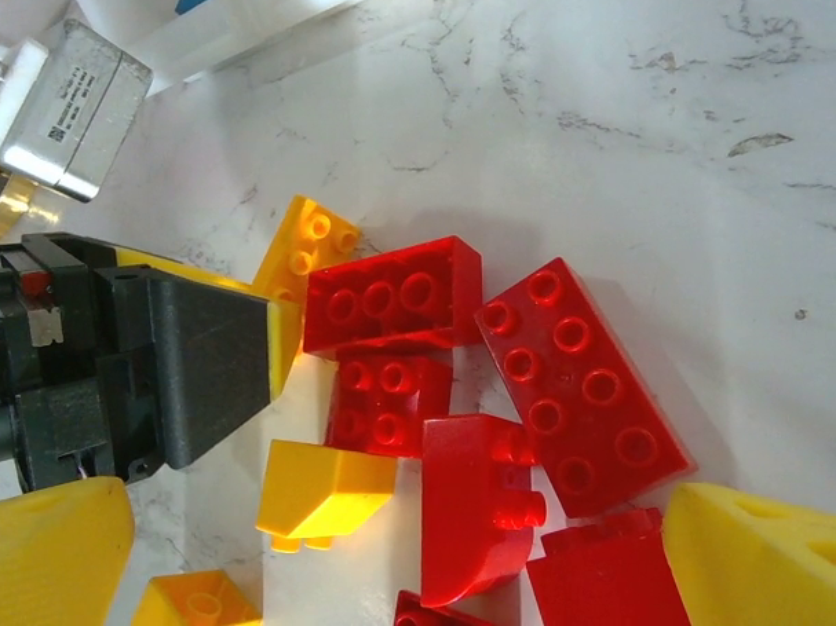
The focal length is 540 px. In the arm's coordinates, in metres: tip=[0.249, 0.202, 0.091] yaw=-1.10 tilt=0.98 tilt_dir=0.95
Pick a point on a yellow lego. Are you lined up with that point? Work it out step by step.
Yellow lego: pixel (322, 491)
Spot straight below the gripper: (528, 515)
Gap right in the picture: about -0.060 m
Gap up in the picture: about 0.007 m
Picture right, in the arm's axes = (cos(yaw), sin(yaw)) = (cos(-1.10), sin(-1.10)) = (0.454, -0.891)
Picture up, in the arm's axes = (-sin(yaw), cos(yaw)) = (0.891, 0.454)
Move = gap right * picture right + gap up * picture up = -0.060 * (0.454, -0.891) + 0.007 * (0.891, 0.454) = (-0.021, 0.057) m
Target = tip + move = (0.249, 0.202) + (-0.021, 0.057) = (0.228, 0.259) m
Distance to move = sqrt((-0.021)^2 + 0.057^2) = 0.061 m
Lined up (within 0.02 m)? 0.061 >= 0.02, so no
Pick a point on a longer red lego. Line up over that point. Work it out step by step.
Longer red lego: pixel (605, 443)
Spot straight below the gripper: (528, 515)
Gap right in the picture: about 0.022 m
Gap up in the picture: about 0.016 m
Picture right, in the arm's axes = (cos(yaw), sin(yaw)) = (cos(-1.10), sin(-1.10)) = (0.454, -0.891)
Picture up, in the arm's axes = (-sin(yaw), cos(yaw)) = (0.891, 0.454)
Move = gap right * picture right + gap up * picture up = 0.022 * (0.454, -0.891) + 0.016 * (0.891, 0.454) = (0.024, -0.012) m
Target = tip + move = (0.249, 0.202) + (0.024, -0.012) = (0.273, 0.190) m
Distance to move = sqrt(0.024^2 + (-0.012)^2) = 0.027 m
Already lined up (within 0.02 m)? 0.027 >= 0.02, so no
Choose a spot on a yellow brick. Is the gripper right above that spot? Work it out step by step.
Yellow brick: pixel (192, 599)
Spot straight below the gripper: (528, 515)
Gap right in the picture: about -0.132 m
Gap up in the picture: about -0.028 m
Picture right, in the arm's axes = (cos(yaw), sin(yaw)) = (cos(-1.10), sin(-1.10)) = (0.454, -0.891)
Picture up, in the arm's axes = (-sin(yaw), cos(yaw)) = (0.891, 0.454)
Move = gap right * picture right + gap up * picture up = -0.132 * (0.454, -0.891) + (-0.028) * (0.891, 0.454) = (-0.085, 0.105) m
Target = tip + move = (0.249, 0.202) + (-0.085, 0.105) = (0.164, 0.307) m
Distance to move = sqrt((-0.085)^2 + 0.105^2) = 0.135 m
Lined up (within 0.02 m)? 0.135 >= 0.02, so no
